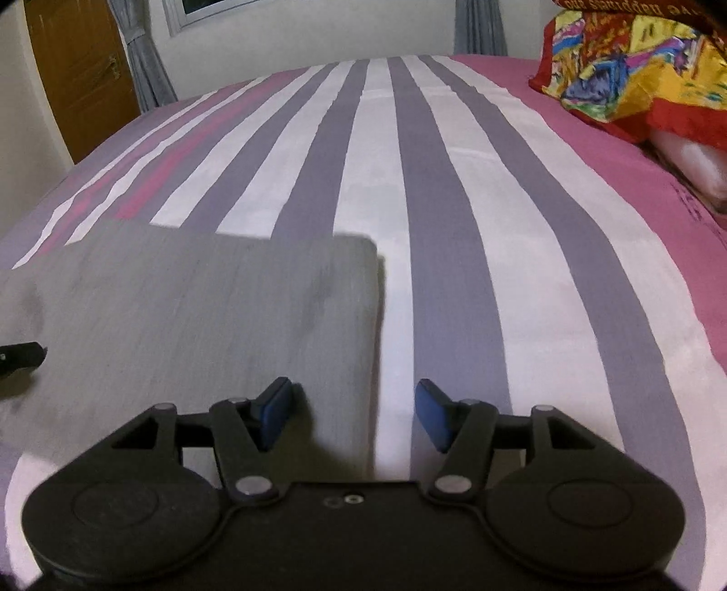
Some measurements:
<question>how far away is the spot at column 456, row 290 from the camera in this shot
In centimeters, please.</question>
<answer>18.7 centimeters</answer>
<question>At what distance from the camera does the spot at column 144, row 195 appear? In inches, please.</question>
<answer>14.6 inches</answer>
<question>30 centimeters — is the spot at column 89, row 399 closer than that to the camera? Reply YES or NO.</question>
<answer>YES</answer>
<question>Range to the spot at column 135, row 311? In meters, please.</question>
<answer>0.214 meters</answer>
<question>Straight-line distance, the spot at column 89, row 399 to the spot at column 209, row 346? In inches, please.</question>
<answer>4.1 inches</answer>
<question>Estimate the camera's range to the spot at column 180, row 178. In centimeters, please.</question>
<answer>37.7 centimeters</answer>
